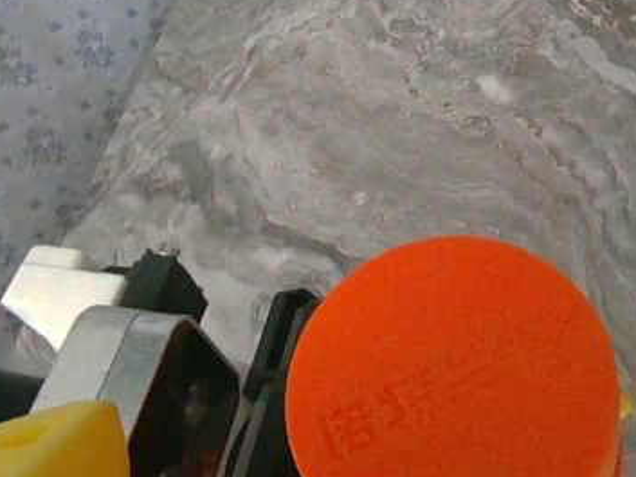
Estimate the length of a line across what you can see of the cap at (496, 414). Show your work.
Actual size ≈ 4.6 cm
Edge pixels: (285, 414), (620, 414)
Size in pixels = 620 − 285 = 335 px
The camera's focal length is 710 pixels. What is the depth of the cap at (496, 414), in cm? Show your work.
Distance = focal length × actual size ÷ size in pixels = 710 × 4.6 ÷ 335 = 9.7 cm
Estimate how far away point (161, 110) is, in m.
0.678
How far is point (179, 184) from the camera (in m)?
0.607
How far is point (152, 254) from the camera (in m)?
0.159
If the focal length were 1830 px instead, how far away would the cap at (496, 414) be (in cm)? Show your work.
Distance = focal length × actual size ÷ size in pixels = 1830 × 4.6 ÷ 335 = 25.1 cm
